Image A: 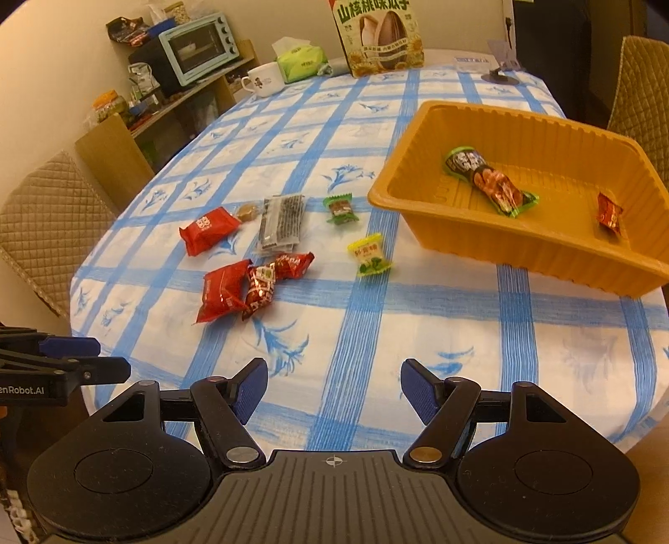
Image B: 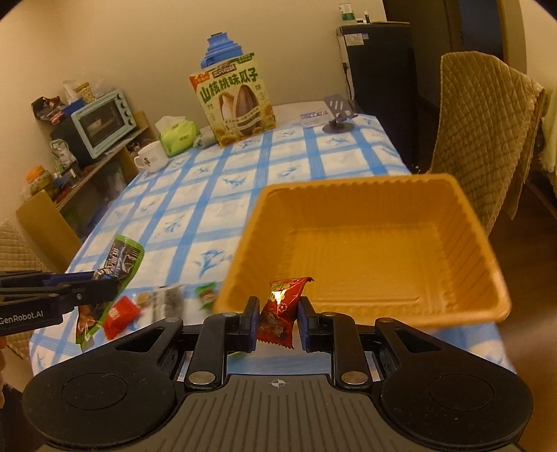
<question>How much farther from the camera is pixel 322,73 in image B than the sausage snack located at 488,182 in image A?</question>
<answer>34.8 inches</answer>
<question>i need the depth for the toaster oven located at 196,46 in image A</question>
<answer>40.7 inches</answer>
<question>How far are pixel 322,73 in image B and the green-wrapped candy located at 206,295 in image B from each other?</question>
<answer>50.8 inches</answer>
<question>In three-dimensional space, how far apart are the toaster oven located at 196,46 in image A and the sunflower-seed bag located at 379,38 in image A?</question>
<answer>41.2 inches</answer>
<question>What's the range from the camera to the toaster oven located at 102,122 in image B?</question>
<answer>44.7 inches</answer>
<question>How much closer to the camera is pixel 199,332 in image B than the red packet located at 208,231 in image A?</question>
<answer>9.4 inches</answer>
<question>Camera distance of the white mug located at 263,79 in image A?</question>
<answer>26.0 inches</answer>
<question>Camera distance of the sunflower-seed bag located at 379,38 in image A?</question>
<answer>21.8 inches</answer>
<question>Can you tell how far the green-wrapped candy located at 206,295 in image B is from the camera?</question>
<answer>12.7 inches</answer>
